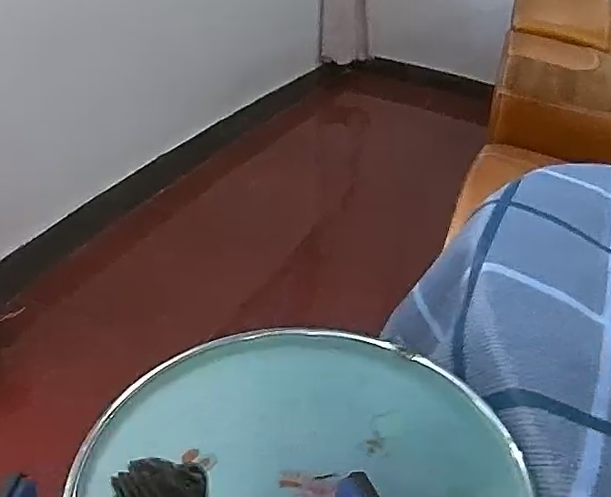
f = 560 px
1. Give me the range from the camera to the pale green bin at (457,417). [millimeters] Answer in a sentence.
The z-distance from the camera to the pale green bin at (457,417) is 295 millimeters.
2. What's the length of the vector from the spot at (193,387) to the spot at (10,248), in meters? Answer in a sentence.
In the real scene, the spot at (193,387) and the spot at (10,248) are separated by 1.125 meters, point to point.
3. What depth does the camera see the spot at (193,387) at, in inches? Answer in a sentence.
Measured from the camera, the spot at (193,387) is 12.0 inches away.
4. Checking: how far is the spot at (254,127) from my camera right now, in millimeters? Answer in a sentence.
The depth of the spot at (254,127) is 2205 millimeters.
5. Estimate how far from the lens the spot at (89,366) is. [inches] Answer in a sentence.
From where the picture was taken, the spot at (89,366) is about 43.6 inches away.
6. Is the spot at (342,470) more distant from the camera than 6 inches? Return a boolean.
True
